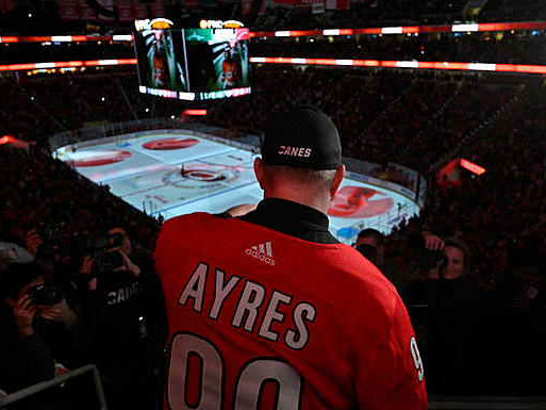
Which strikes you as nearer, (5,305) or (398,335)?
(398,335)

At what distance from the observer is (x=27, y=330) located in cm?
297

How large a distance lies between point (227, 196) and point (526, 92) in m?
17.4

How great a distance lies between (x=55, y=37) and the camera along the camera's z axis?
34.4m

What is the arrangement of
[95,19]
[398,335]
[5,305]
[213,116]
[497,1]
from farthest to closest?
[95,19]
[213,116]
[497,1]
[5,305]
[398,335]

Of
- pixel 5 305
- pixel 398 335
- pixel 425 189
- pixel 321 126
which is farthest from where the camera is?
pixel 425 189

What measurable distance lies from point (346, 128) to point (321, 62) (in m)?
9.48

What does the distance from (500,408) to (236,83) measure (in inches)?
838

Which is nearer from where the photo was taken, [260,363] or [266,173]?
[260,363]

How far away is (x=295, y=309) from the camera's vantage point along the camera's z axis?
129 centimetres

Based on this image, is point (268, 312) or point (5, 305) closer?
point (268, 312)

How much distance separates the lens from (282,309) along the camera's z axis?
4.32ft

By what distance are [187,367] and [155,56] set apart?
22.9 m

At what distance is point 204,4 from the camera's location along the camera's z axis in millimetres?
15619

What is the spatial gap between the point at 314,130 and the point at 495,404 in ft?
10.2

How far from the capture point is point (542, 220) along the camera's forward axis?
30.6 feet

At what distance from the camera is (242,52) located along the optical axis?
73.6 feet

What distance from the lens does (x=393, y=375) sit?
4.10 feet

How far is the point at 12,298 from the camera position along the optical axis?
299cm

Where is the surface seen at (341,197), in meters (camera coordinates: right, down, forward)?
(3.21, -0.35, 19.01)

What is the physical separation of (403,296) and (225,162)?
21.3 meters

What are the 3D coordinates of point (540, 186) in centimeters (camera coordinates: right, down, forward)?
(799, -54, 1196)

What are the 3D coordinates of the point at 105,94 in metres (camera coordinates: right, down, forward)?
(-14.44, -9.60, 36.03)
